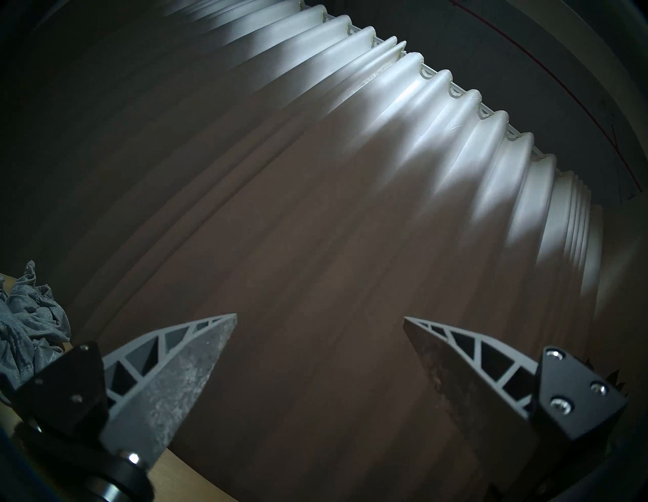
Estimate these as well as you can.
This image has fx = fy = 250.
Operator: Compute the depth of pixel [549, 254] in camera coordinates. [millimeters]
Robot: Roughly 1098 mm from the viewpoint.
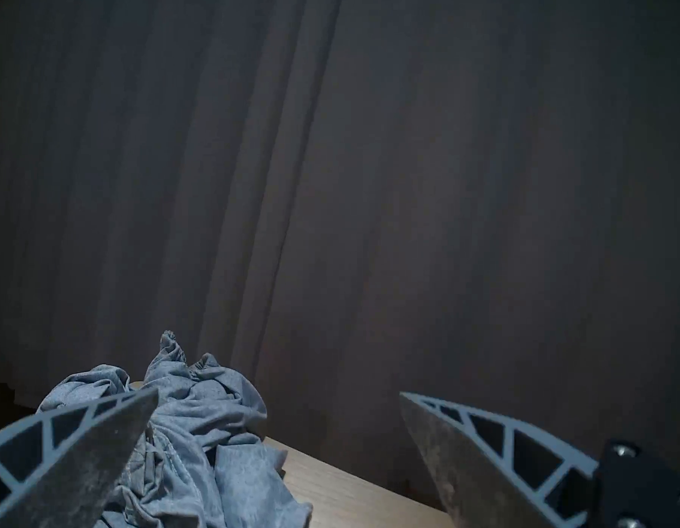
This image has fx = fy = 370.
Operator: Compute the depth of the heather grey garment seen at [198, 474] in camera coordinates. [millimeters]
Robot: Roughly 199 mm from the viewpoint.
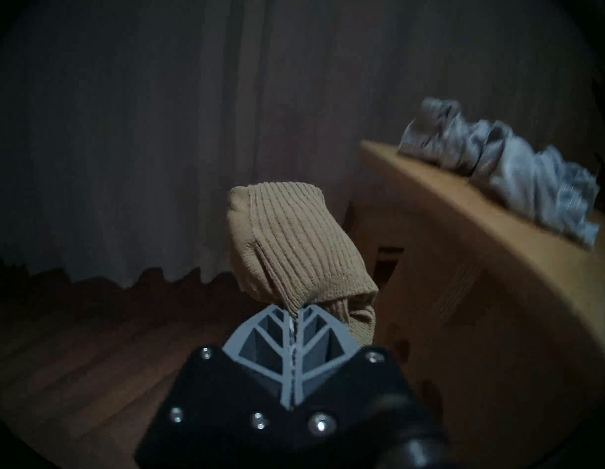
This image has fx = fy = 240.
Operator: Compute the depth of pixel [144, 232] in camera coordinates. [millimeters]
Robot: Roughly 894 mm from the viewpoint.
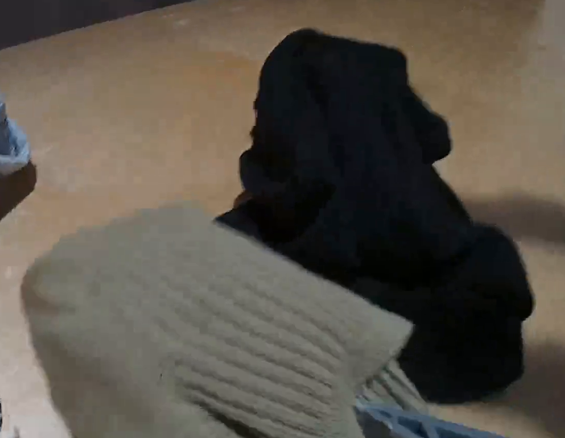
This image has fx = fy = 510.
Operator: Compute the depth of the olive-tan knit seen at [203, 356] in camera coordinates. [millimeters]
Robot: Roughly 107 mm from the viewpoint.
